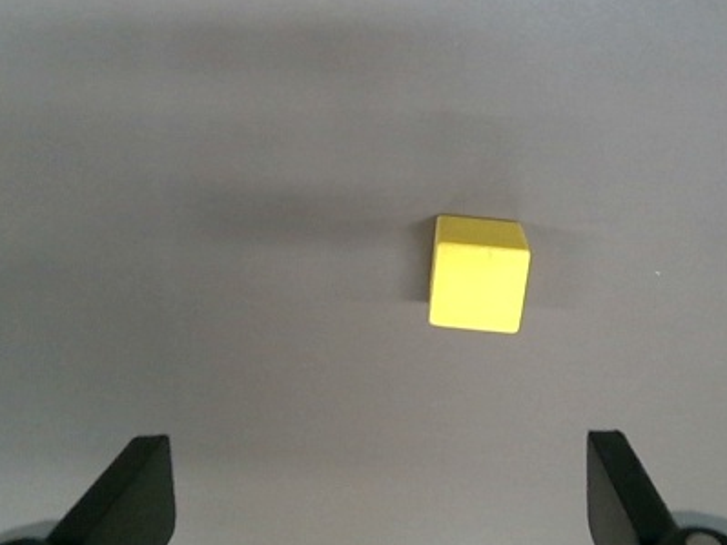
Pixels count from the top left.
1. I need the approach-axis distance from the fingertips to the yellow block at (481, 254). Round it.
about 0.21 m
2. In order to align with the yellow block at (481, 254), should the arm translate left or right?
right
